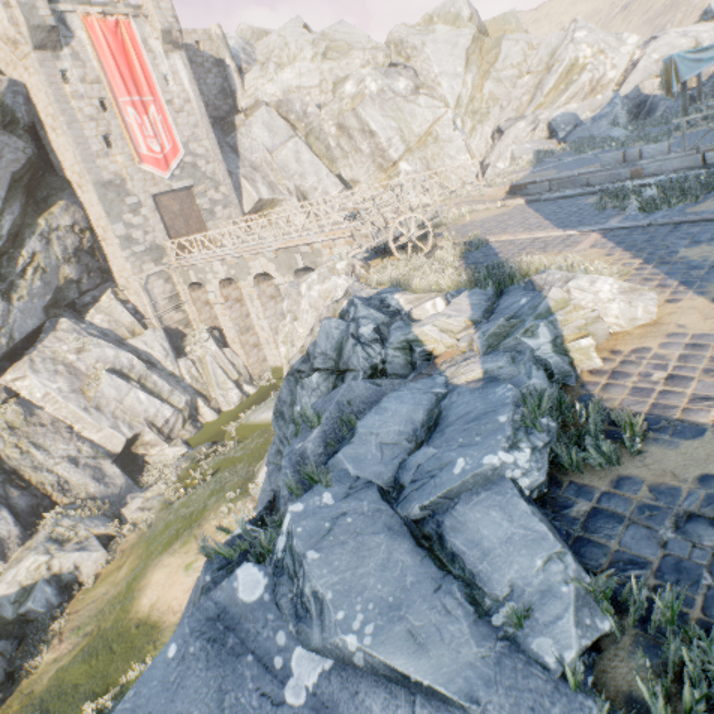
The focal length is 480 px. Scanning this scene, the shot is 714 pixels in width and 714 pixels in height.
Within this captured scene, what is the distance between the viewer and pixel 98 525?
19.6m

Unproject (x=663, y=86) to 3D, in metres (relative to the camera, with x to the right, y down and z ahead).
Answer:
(11.87, -10.49, 17.39)

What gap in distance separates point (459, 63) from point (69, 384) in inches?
1329

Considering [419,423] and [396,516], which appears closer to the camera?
[396,516]

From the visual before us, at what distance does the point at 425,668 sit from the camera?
2664 millimetres

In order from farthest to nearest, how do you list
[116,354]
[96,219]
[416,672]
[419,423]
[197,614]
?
[96,219] > [116,354] > [419,423] > [197,614] > [416,672]

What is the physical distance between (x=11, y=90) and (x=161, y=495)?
21.6 meters

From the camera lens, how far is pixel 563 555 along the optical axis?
9.86 feet

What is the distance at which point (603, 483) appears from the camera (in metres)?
3.74

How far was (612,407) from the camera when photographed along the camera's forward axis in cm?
453

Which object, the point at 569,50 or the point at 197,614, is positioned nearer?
the point at 197,614

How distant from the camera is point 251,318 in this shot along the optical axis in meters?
29.2

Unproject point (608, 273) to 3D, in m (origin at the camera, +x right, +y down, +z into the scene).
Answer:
(3.88, -1.31, 7.23)

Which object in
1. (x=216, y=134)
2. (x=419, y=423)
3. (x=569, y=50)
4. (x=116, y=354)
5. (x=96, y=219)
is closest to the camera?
(x=419, y=423)

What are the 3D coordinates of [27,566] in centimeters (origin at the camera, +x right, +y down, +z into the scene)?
(-1117, 701, 1732)

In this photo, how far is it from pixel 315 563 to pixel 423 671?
3.16 ft

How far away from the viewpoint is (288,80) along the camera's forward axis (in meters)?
35.9

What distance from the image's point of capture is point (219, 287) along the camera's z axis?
1075 inches

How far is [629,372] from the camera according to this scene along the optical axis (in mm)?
4938

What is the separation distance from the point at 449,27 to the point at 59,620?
139ft

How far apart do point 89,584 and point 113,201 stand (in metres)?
18.8

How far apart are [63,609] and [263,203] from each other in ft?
84.4

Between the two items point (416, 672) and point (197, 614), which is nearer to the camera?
point (416, 672)
